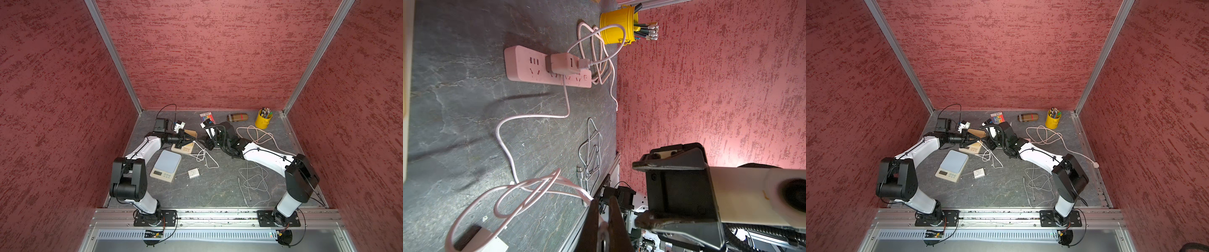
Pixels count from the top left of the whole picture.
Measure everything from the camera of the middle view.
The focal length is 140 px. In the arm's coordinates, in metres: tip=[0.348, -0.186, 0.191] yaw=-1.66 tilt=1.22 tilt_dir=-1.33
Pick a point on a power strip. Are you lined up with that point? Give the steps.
Power strip: at (524, 63)
Spot straight below the gripper: (454, 164)
Error right in the picture ≈ 0.078 m
Error up in the picture ≈ 0.115 m
Picture right, in the arm's axes = (cos(yaw), sin(yaw)) = (cos(-1.66), sin(-1.66)) = (-0.089, -0.996)
Picture up, in the arm's axes = (-sin(yaw), cos(yaw)) = (0.996, -0.089)
Move = error right × picture right + error up × picture up = 0.078 × (-0.089, -0.996) + 0.115 × (0.996, -0.089) = (0.108, -0.088) m
New position = tip + move = (0.348, -0.186) + (0.108, -0.088) = (0.456, -0.274) m
Distance to move = √(0.108² + (-0.088)²) = 0.139 m
Lined up (within 0.02 m)? 0.139 ≥ 0.02, so no
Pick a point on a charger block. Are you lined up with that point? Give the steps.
Charger block: at (562, 63)
Spot straight below the gripper: (454, 164)
Error right in the picture ≈ 0.117 m
Error up in the picture ≈ 0.121 m
Picture right, in the arm's axes = (cos(yaw), sin(yaw)) = (cos(-1.66), sin(-1.66)) = (-0.089, -0.996)
Picture up, in the arm's axes = (-sin(yaw), cos(yaw)) = (0.996, -0.089)
Move = error right × picture right + error up × picture up = 0.117 × (-0.089, -0.996) + 0.121 × (0.996, -0.089) = (0.110, -0.127) m
New position = tip + move = (0.348, -0.186) + (0.110, -0.127) = (0.458, -0.313) m
Distance to move = √(0.110² + (-0.127)²) = 0.168 m
Lined up (within 0.02 m)? 0.168 ≥ 0.02, so no
